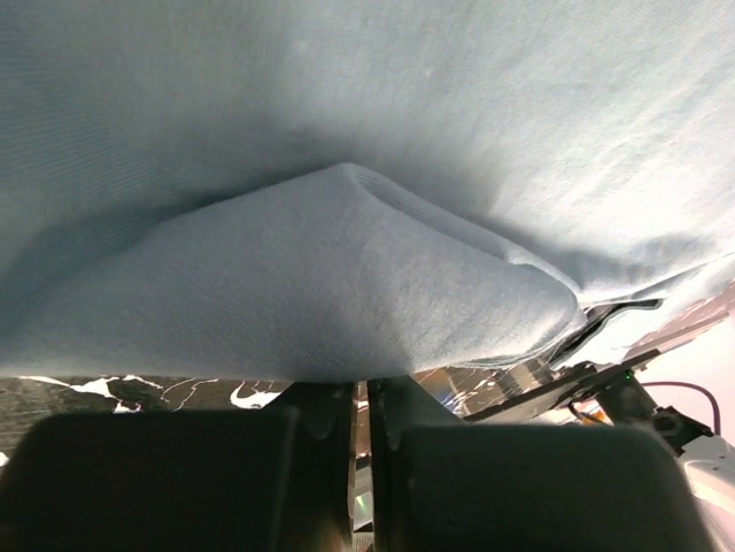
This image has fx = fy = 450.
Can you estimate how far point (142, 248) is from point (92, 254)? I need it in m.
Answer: Estimated: 0.012 metres.
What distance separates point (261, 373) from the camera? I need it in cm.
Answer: I'd say 9.5 centimetres.
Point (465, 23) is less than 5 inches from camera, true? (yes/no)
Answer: Yes.
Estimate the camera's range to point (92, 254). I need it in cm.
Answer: I'd estimate 8.7 centimetres.
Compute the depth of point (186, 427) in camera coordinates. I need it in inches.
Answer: About 1.3 inches.
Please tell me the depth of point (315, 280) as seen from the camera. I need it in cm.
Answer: Roughly 9.0 centimetres from the viewpoint.
